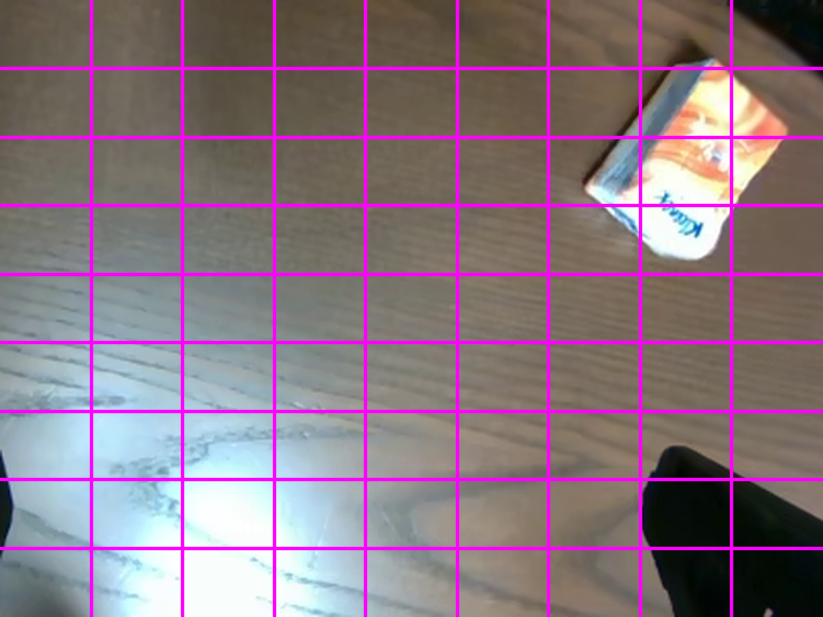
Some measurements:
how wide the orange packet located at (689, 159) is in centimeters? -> I'd estimate 7.3 cm.
